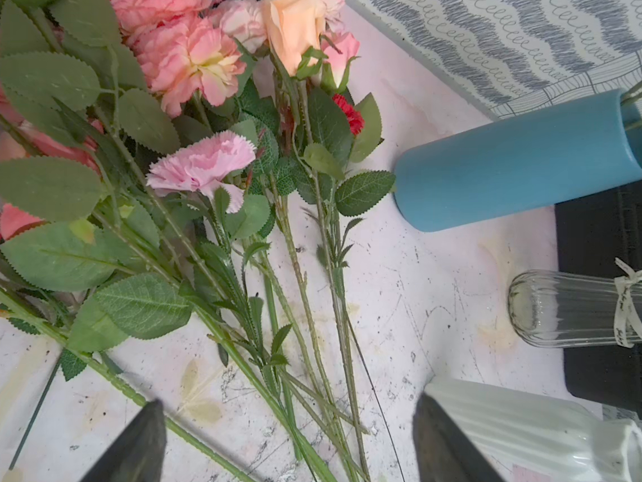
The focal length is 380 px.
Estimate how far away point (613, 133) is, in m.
0.287
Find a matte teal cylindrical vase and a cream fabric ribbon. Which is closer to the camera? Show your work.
Matte teal cylindrical vase: pixel (551, 155), depth ≈ 31.8 cm
Cream fabric ribbon: pixel (625, 319), depth ≈ 44.4 cm
Comparison: 31.8 < 44.4
Answer: matte teal cylindrical vase
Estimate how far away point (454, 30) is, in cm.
51.6
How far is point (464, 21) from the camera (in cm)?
50.1
